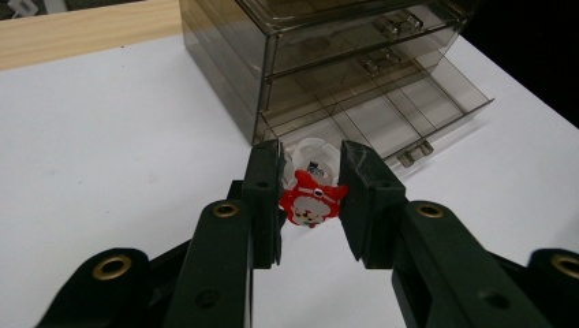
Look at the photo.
- What is the depth value of the open drawer near <383, 111>?
- 28.6 cm.
- How far into the scene is the surface at <264, 135>, counting from the camera?
- 22.5 cm.
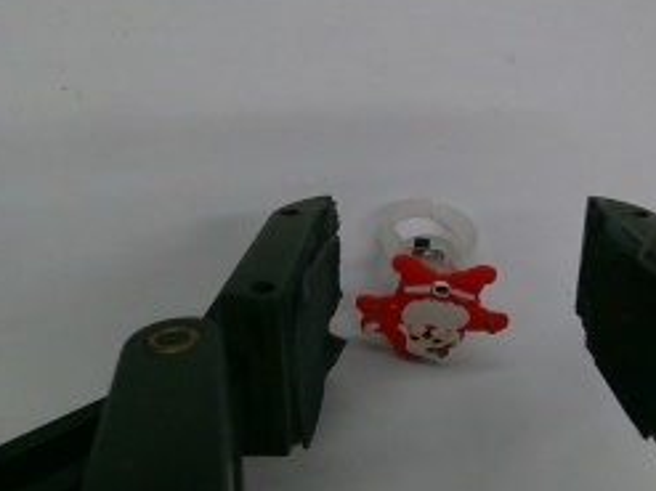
- What is the depth value of the surface at <27, 370>?
- 10.9 cm.
- How far into the scene is the surface at <596, 407>, counting from the camera?
- 12.2 cm.
